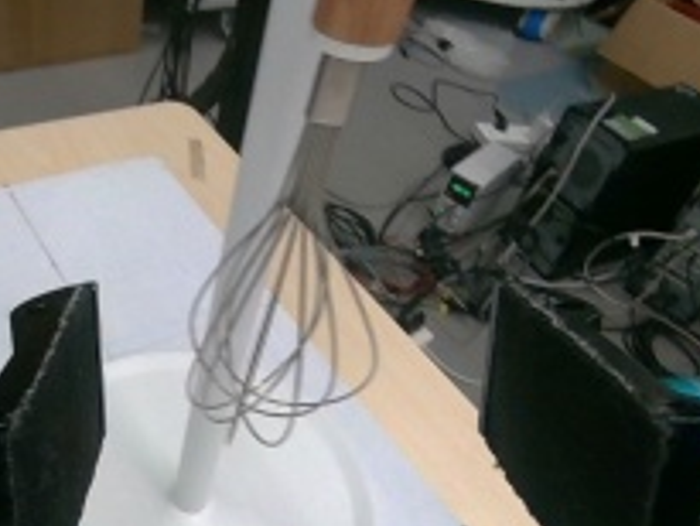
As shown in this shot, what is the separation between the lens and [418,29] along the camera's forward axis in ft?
8.519

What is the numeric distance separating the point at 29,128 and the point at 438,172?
1452 millimetres

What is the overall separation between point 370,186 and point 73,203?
1356 mm

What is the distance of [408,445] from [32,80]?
1657 mm

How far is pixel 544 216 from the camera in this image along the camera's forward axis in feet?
5.560

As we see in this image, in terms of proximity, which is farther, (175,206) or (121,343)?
(175,206)

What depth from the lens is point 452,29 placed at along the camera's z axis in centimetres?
264.9

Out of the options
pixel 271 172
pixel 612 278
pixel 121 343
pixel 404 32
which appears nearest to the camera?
pixel 271 172

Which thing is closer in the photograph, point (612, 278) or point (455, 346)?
point (455, 346)

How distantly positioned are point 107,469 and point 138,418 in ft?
0.128

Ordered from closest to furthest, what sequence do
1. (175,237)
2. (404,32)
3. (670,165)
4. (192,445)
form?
(192,445) < (175,237) < (670,165) < (404,32)

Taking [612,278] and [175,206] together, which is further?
[612,278]

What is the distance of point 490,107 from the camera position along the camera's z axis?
2328 mm

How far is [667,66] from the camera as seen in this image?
242.3 cm

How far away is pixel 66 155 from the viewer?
24.38 inches

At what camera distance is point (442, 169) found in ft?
6.617

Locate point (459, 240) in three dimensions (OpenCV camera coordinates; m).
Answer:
(0.235, -0.047, 1.739)

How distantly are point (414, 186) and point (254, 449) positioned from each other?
154.4 cm

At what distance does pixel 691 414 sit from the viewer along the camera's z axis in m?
0.074

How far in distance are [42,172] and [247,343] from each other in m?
0.395

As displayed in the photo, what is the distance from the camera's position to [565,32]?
2895mm

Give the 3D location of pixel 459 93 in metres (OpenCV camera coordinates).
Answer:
(0.314, -0.505, 2.358)

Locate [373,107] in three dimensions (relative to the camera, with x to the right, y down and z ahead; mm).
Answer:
(57, -437, 2173)
